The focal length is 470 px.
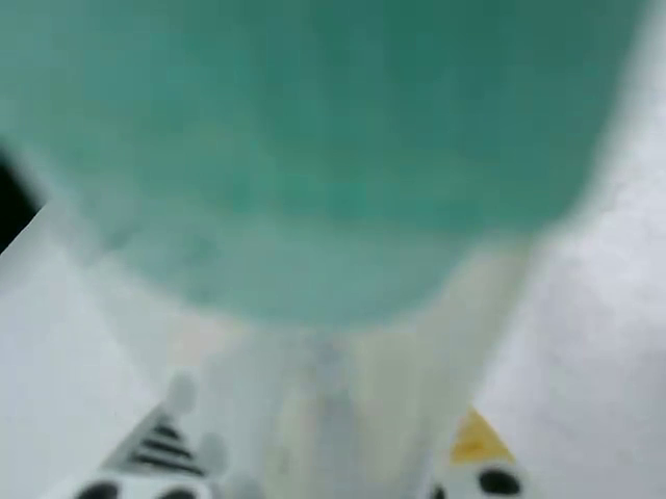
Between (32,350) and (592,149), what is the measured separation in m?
0.421

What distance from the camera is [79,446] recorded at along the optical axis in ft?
1.011

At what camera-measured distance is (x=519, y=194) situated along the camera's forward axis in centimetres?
13.7

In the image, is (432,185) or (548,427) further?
(548,427)

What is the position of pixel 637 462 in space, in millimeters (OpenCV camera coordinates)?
(110, 76, 169)

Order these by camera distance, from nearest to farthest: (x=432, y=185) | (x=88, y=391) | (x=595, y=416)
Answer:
1. (x=432, y=185)
2. (x=595, y=416)
3. (x=88, y=391)

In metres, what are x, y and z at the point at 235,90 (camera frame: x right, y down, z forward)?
(-0.026, -0.042, 0.123)

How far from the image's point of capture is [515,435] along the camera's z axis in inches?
7.62

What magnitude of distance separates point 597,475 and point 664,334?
61 millimetres

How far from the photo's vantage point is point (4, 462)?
33.7 centimetres

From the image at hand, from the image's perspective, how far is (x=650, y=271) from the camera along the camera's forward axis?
0.646 ft

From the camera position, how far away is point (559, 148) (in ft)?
0.446

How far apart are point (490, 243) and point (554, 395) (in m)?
0.094

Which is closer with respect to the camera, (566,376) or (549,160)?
(549,160)

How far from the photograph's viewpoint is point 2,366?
396 millimetres

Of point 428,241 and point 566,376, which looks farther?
point 566,376

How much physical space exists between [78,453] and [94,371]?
56 millimetres

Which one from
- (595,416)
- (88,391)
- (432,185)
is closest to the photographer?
(432,185)

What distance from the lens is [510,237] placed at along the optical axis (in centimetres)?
13.6

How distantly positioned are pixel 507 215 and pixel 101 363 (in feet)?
1.009

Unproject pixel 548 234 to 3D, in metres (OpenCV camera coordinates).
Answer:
(0.062, -0.005, 0.136)

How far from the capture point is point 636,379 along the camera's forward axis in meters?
0.181
